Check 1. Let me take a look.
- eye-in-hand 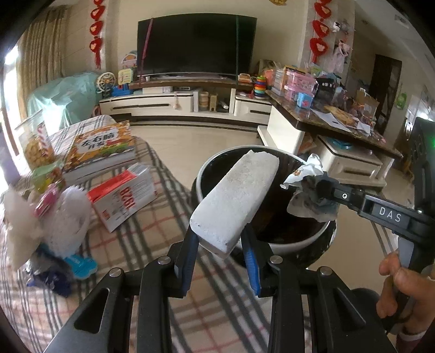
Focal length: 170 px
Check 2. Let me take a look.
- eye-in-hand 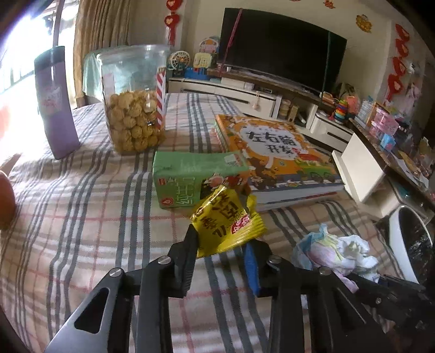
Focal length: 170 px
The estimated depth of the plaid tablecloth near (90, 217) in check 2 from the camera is 126 mm.
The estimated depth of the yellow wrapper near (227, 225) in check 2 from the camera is 102 mm.
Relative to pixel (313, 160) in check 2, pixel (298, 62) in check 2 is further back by 879 mm.
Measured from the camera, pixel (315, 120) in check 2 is 1259 mm away.
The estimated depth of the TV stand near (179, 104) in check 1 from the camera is 1461 mm.
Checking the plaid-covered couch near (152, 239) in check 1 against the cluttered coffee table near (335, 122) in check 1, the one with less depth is the plaid-covered couch.
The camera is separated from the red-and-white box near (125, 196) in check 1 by 165 mm.
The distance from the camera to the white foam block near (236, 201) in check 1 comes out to 111 mm.
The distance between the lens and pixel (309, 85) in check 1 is 824 mm.
